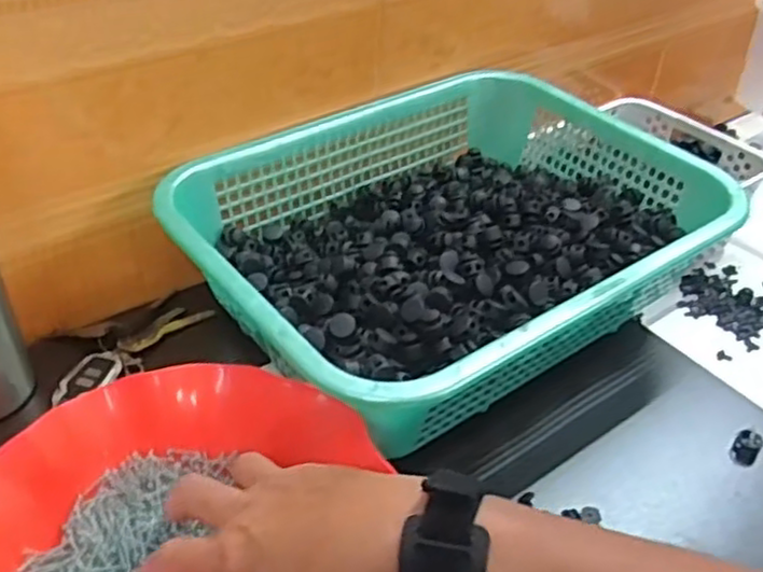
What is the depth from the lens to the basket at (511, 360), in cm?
57.9
